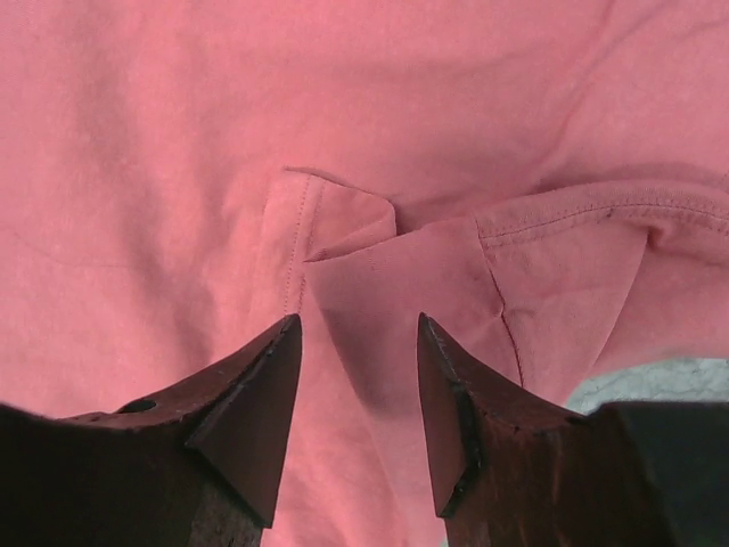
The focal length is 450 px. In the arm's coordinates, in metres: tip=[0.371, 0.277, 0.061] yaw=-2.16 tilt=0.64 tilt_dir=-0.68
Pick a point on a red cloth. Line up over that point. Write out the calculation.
Red cloth: at (505, 170)
Spot straight below the gripper: (356, 301)
Offset right in the picture ~ 0.063 m
Offset up in the picture ~ 0.049 m
Picture right, in the arm's axes = (cos(yaw), sin(yaw)) = (cos(-2.16), sin(-2.16)) = (-0.556, -0.831)
Picture up, in the arm's axes = (-sin(yaw), cos(yaw)) = (0.831, -0.556)
Move = offset right * picture right + offset up * picture up = 0.063 * (-0.556, -0.831) + 0.049 * (0.831, -0.556) = (0.006, -0.080) m
New position = tip + move = (0.371, 0.277) + (0.006, -0.080) = (0.377, 0.197) m
Length of the move = sqrt(0.006**2 + (-0.080)**2) = 0.080 m
Lined up to begin with (within 0.02 m)? 0.080 >= 0.02, so no
